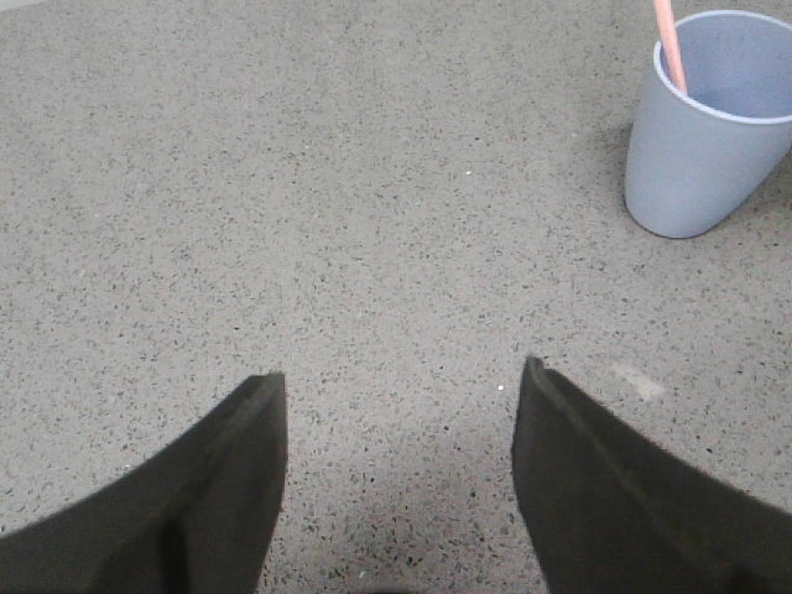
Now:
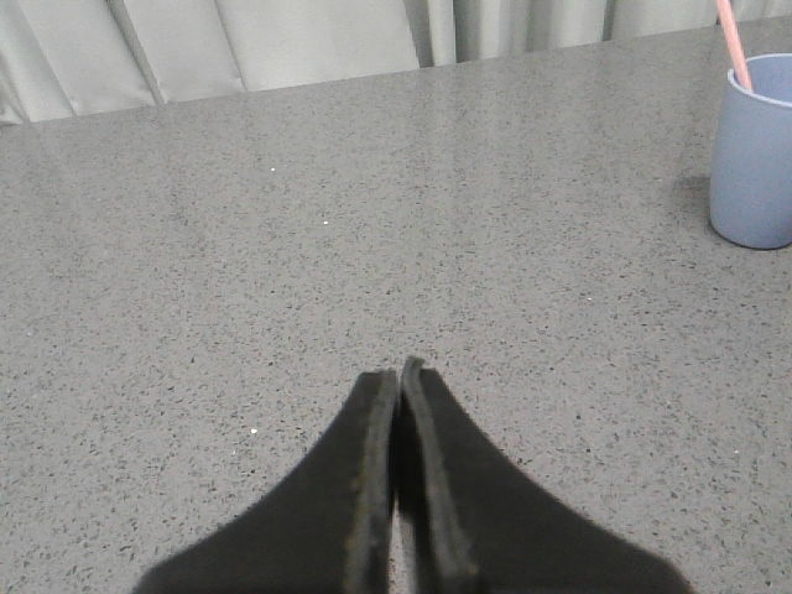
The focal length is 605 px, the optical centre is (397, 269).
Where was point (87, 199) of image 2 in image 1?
out of view
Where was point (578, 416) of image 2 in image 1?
[473, 493]
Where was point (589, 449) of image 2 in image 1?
[483, 538]
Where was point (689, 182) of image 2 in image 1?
[605, 137]
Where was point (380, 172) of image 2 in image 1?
[246, 132]
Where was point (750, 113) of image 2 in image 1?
[676, 114]
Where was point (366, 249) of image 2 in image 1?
[234, 260]
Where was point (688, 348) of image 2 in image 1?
[591, 388]
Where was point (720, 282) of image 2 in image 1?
[630, 290]
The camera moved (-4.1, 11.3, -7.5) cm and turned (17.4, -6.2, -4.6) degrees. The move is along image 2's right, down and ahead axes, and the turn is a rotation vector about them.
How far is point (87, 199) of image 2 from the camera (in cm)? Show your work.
In image 1: out of view, so can't triangulate
Depth ~ 52.2 cm
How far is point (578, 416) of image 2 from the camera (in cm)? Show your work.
In image 1: (473, 493)
Lens distortion: small
Without the rotation = (473, 493) rotated by (-17.4, 6.2, 4.6) degrees = (532, 755)
Parallax in y = 755 - 416 = 339 px
Pixels from centre = 755 - 269 = 486 px
Depth = (focal length * move down - pixels from centre * move ahead) / parallax = (605 * 11.3 - 486 * (-7.5)) / 339 = (6836.5 - (-3645)) / 339 = 10481.5 / 339 = 30.9 cm
